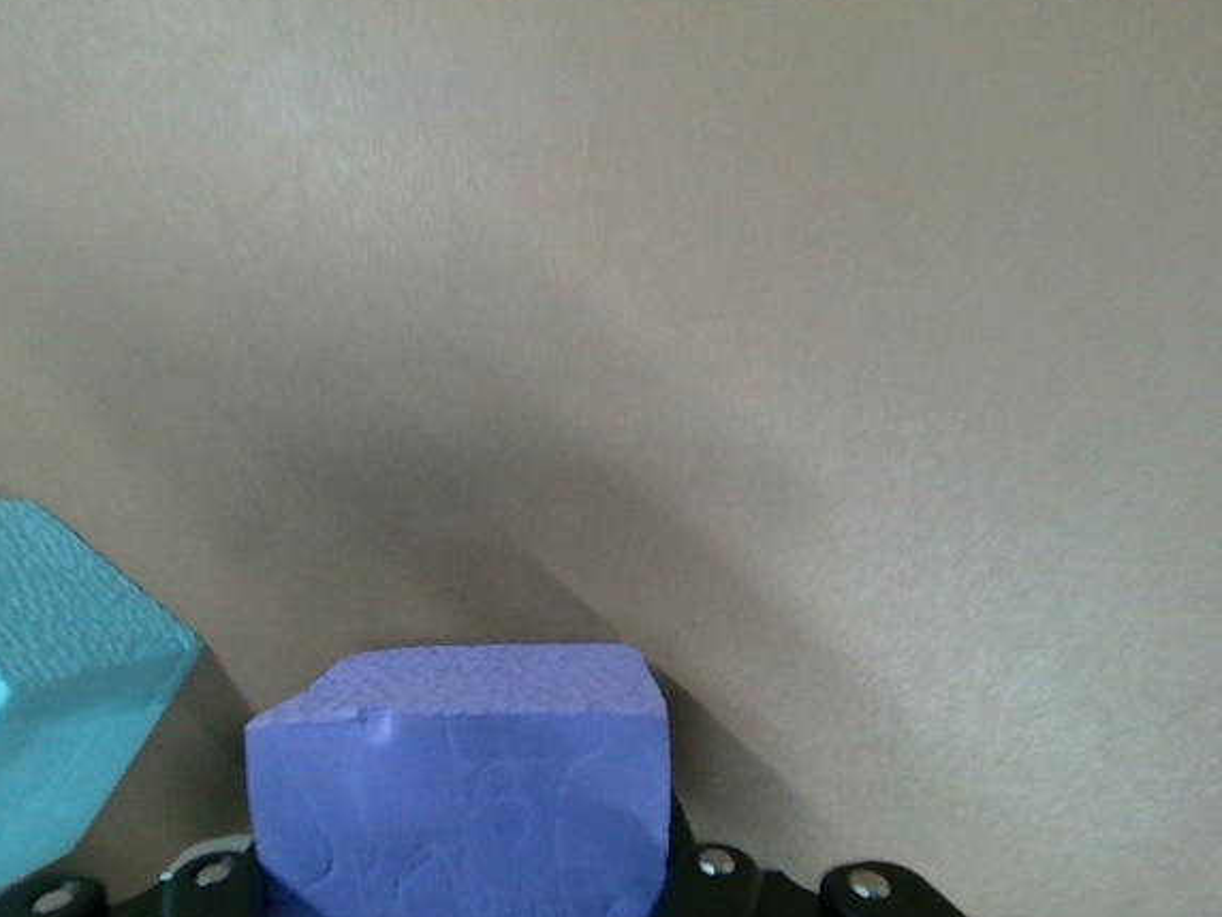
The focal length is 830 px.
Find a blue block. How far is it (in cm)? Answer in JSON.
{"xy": [18, 672], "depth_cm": 14.3}
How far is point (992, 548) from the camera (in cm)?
16.1
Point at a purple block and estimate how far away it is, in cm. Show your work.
Position in the image: (460, 806)
Edge pixels: (253, 819), (667, 819)
Apparent size = 667 − 253 = 414 px
Physical size ≈ 5.5 cm
Depth = focal length × physical size / apparent size = 830 × 5.5 / 414 = 11.0 cm
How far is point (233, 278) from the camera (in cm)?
19.3
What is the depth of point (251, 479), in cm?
18.9
